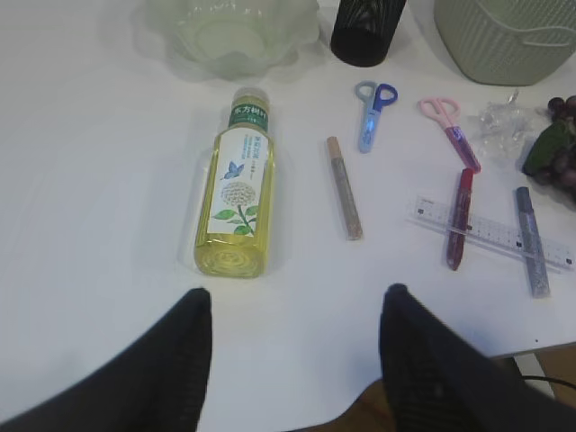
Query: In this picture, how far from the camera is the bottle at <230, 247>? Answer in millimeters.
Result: 347 millimeters
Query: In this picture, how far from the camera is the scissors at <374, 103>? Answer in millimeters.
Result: 542 millimeters
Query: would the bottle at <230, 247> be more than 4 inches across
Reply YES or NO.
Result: NO
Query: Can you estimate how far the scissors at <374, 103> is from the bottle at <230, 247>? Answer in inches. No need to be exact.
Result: 11 inches
